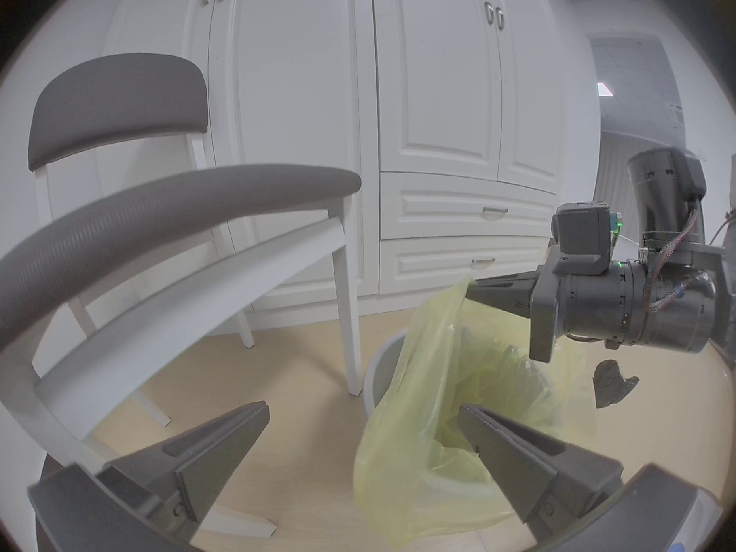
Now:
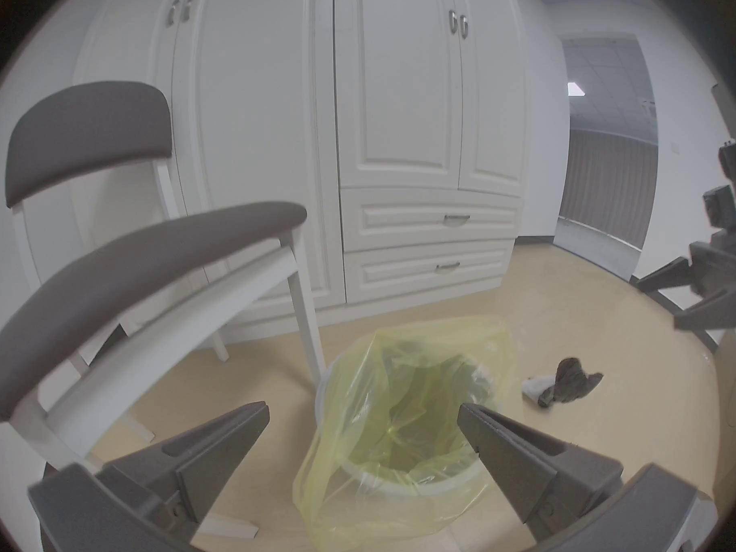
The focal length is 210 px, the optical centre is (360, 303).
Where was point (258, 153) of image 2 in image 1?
[296, 133]
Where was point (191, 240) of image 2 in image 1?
[244, 178]
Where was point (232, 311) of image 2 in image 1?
[278, 278]
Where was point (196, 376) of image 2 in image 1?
[218, 361]
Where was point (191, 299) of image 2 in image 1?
[233, 256]
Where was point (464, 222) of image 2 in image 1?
[501, 215]
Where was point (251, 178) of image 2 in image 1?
[288, 158]
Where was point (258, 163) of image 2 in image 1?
[296, 143]
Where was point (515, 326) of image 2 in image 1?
hidden
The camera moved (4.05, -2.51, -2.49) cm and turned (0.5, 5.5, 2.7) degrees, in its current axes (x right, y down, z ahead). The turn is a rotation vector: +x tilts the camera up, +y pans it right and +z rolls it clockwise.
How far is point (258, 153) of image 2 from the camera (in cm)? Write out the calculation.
Match in image 1: (296, 133)
Lens distortion: too large to triangulate
Depth by eye: about 40.0 cm
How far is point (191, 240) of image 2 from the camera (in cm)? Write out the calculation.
Match in image 1: (244, 178)
Lens distortion: too large to triangulate
Depth by eye: about 12.4 cm
